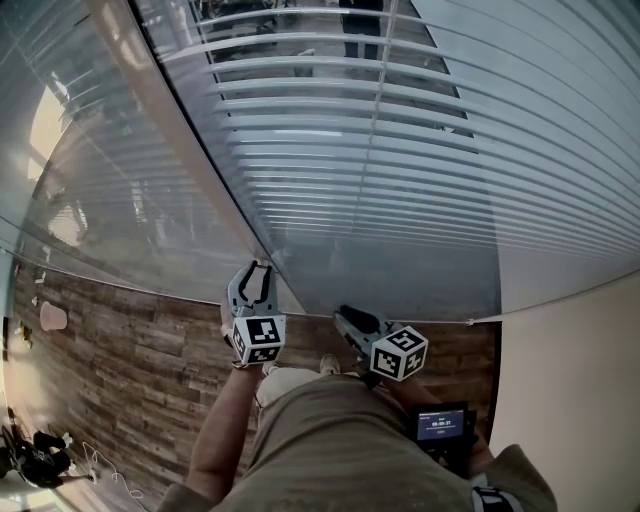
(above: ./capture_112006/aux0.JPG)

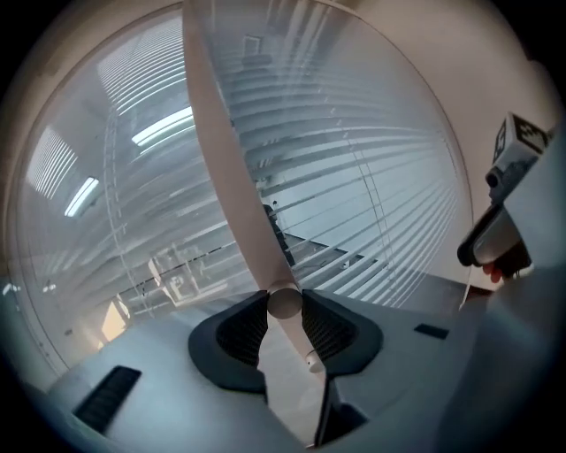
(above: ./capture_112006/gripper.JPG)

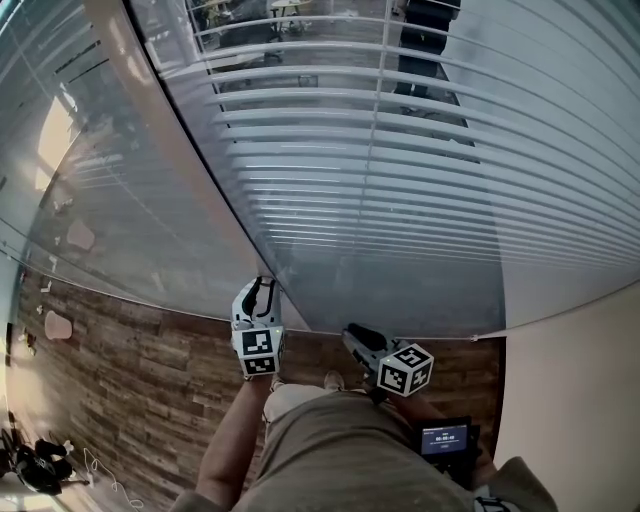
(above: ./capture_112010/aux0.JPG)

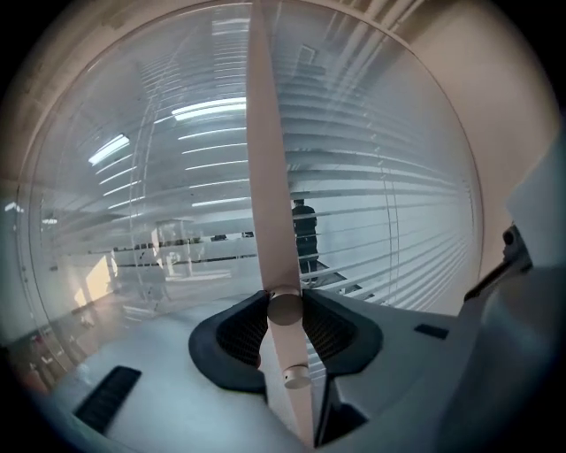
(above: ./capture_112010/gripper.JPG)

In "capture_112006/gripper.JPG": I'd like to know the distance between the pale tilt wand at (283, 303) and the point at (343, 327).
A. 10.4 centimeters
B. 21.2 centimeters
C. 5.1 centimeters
C. 5.1 centimeters
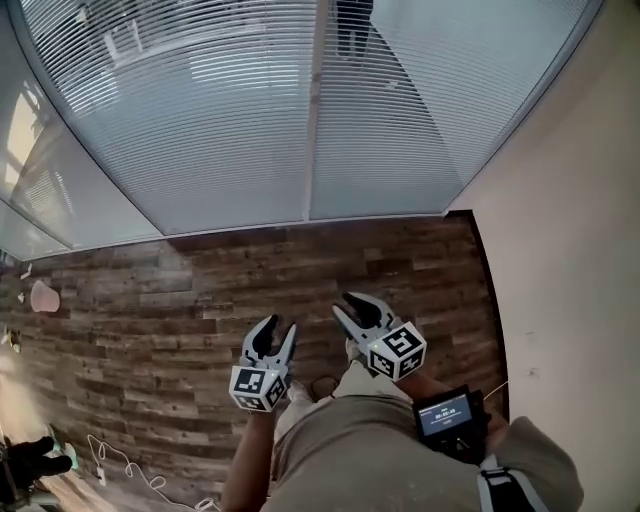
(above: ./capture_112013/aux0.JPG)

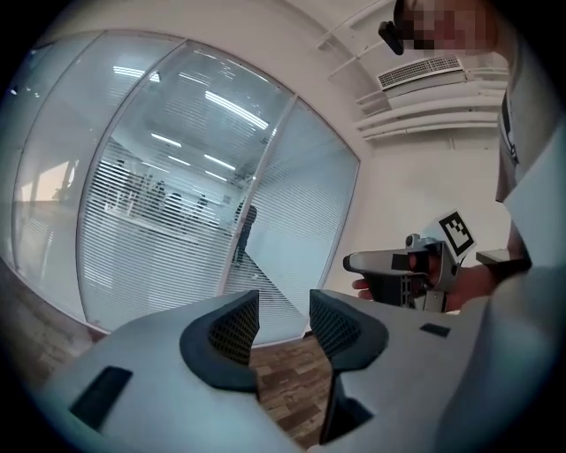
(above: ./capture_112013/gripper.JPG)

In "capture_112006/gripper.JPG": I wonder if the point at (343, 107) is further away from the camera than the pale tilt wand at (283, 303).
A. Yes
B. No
A. Yes
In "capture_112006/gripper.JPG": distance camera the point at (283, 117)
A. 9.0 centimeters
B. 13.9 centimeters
B. 13.9 centimeters
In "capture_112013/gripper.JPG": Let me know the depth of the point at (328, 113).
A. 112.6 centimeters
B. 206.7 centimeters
A. 112.6 centimeters
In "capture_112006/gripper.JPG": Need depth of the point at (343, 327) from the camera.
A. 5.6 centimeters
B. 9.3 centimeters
A. 5.6 centimeters
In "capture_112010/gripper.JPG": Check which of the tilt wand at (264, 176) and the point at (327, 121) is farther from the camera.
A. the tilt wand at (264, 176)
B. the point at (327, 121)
B. the point at (327, 121)
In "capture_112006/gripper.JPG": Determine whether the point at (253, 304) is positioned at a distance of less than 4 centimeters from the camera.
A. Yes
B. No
B. No
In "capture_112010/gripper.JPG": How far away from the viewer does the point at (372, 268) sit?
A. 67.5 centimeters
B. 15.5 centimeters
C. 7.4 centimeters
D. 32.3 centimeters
B. 15.5 centimeters
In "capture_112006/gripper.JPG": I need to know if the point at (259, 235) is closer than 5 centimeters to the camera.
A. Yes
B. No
B. No
